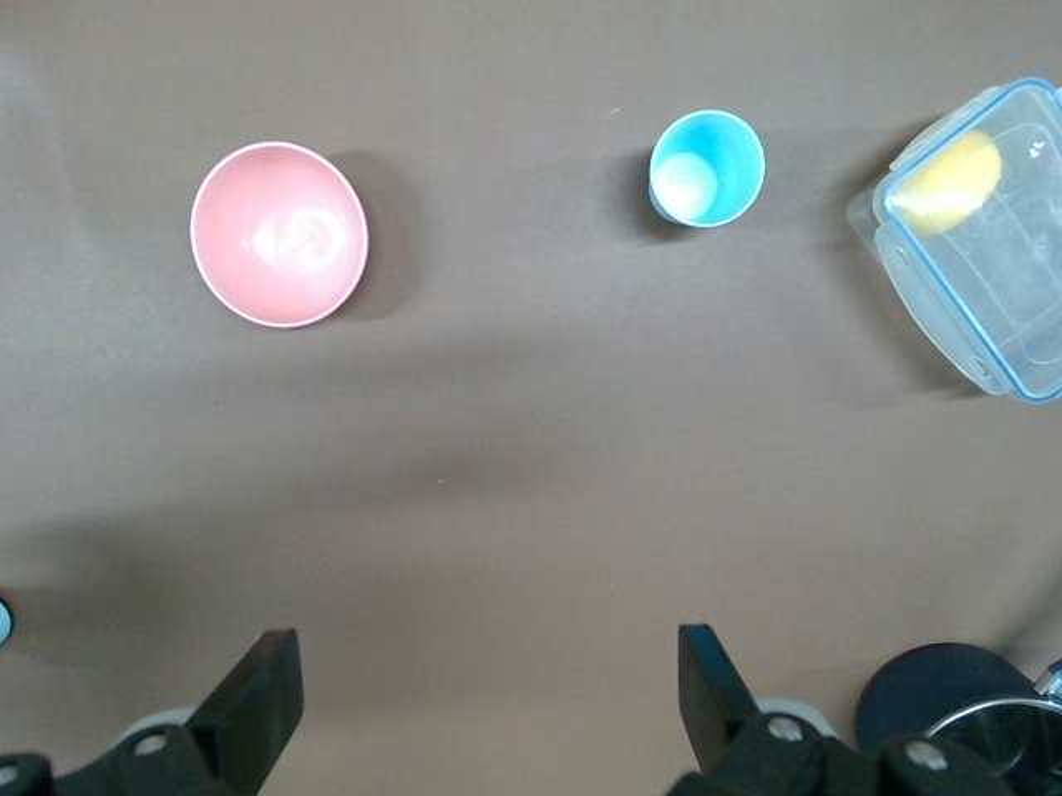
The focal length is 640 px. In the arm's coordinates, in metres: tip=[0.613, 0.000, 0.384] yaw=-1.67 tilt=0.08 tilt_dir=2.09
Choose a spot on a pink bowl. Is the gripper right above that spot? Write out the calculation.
Pink bowl: at (277, 219)
Going straight down, the gripper lands at: (546, 398)
Gap right in the image ≈ -0.212 m
Gap up in the image ≈ 0.149 m
Image right, in the arm's axes = (cos(yaw), sin(yaw)) = (cos(-1.67), sin(-1.67)) = (-0.099, -0.995)
Image up, in the arm's axes = (-sin(yaw), cos(yaw)) = (0.995, -0.099)
Move = gap right × image right + gap up × image up = -0.212 × (-0.099, -0.995) + 0.149 × (0.995, -0.099) = (0.169, 0.196) m
Goal = tip + move = (0.613, 0.000) + (0.169, 0.196) = (0.782, 0.196) m
Distance to move = √(0.169² + 0.196²) = 0.259 m
Lined up (within 0.02 m)? 0.259 ≥ 0.02, so no
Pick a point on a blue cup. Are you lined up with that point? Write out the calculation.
Blue cup: at (706, 166)
Going straight down, the gripper lands at: (546, 398)
Gap right in the image ≈ 0.126 m
Gap up in the image ≈ 0.183 m
Image right, in the arm's axes = (cos(yaw), sin(yaw)) = (cos(-1.67), sin(-1.67)) = (-0.099, -0.995)
Image up, in the arm's axes = (-sin(yaw), cos(yaw)) = (0.995, -0.099)
Move = gap right × image right + gap up × image up = 0.126 × (-0.099, -0.995) + 0.183 × (0.995, -0.099) = (0.170, -0.143) m
Goal = tip + move = (0.613, 0.000) + (0.170, -0.143) = (0.783, -0.143) m
Distance to move = √(0.170² + (-0.143)²) = 0.222 m
Lined up (within 0.02 m)? 0.222 ≥ 0.02, so no
